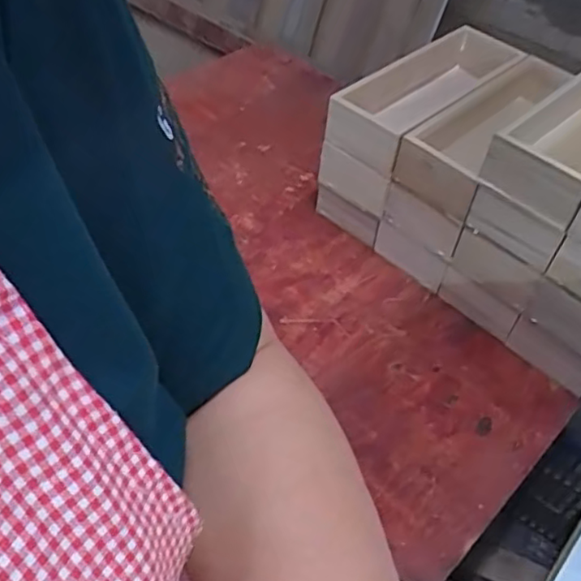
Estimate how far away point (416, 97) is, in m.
0.797
